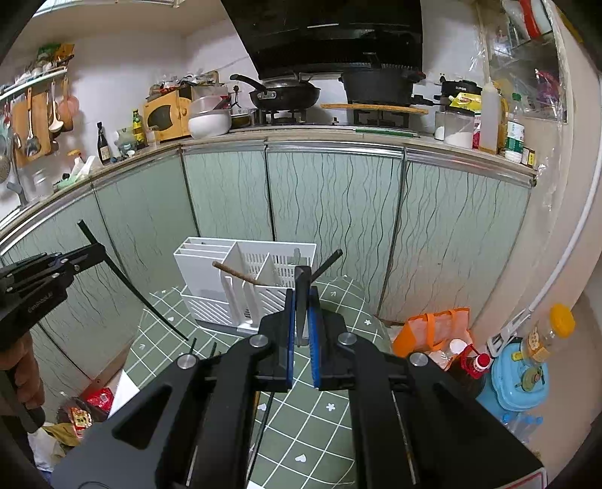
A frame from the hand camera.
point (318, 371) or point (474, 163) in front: Point (318, 371)
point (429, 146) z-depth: 0.52 meters
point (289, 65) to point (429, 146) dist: 0.92 meters
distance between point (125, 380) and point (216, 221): 0.80 meters
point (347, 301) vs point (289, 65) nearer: Point (347, 301)
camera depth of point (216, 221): 1.01 meters
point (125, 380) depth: 0.30 meters
